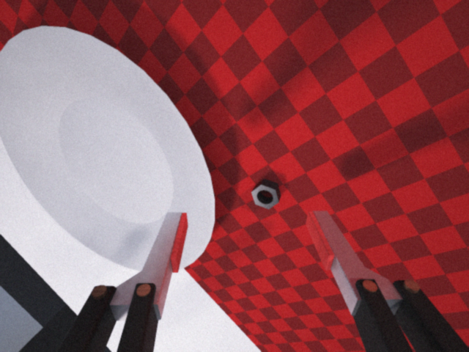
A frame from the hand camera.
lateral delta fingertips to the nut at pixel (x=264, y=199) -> Right: 1.4 centimeters.
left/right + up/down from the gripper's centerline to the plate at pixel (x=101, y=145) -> Left: 10.9 centimeters and up: 1.1 centimeters.
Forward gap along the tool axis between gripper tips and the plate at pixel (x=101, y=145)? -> 7.9 centimeters.
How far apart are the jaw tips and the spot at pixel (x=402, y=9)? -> 11.3 centimeters.
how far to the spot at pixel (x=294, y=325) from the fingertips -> 15.1 centimeters.
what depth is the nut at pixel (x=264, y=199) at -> 16.0 centimeters.
